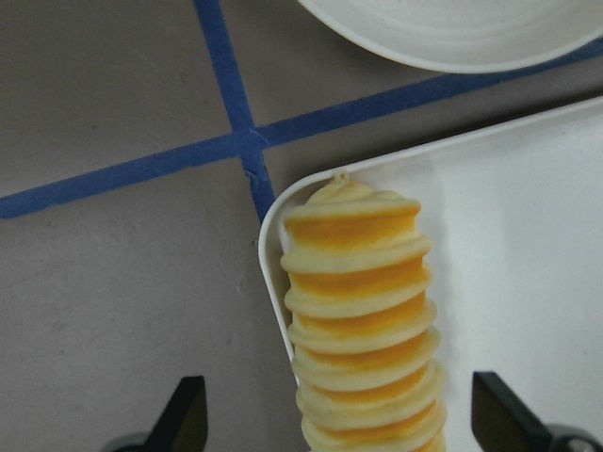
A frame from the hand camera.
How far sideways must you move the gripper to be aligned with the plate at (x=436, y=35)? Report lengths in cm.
4.2 cm right
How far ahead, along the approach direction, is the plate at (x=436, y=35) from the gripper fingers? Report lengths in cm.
3.3 cm
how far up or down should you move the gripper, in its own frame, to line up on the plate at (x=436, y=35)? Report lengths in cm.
13.3 cm up
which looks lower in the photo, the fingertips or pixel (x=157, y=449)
pixel (x=157, y=449)
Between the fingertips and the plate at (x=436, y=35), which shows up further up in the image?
the plate at (x=436, y=35)
